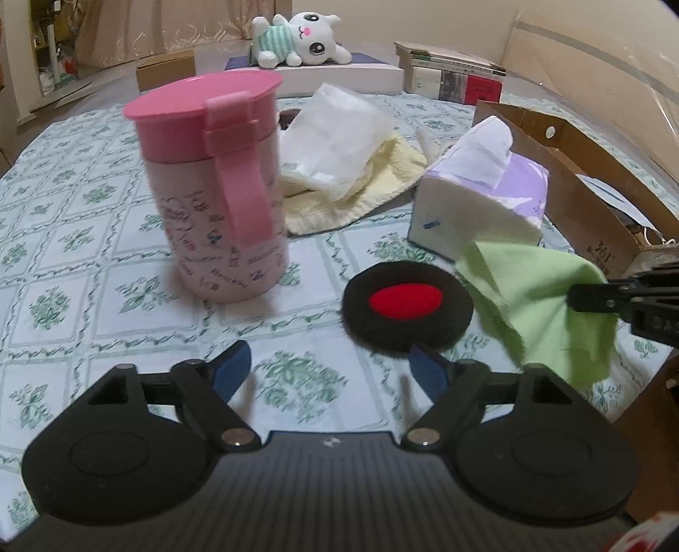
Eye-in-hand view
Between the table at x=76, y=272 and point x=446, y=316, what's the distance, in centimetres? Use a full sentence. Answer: distance from the table at x=76, y=272 to point x=446, y=316 is roughly 30cm
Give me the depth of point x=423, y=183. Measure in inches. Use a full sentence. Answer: The range from the camera to point x=423, y=183 is 9in.
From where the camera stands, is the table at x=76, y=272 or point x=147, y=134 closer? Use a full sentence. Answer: Of the table at x=76, y=272 and point x=147, y=134, the one in front from the camera's view is point x=147, y=134.
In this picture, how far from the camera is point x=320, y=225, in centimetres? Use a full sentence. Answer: The range from the camera to point x=320, y=225 is 26cm.
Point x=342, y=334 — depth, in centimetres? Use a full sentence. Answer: The z-distance from the camera to point x=342, y=334 is 20cm.
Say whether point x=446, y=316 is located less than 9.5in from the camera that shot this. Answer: Yes.
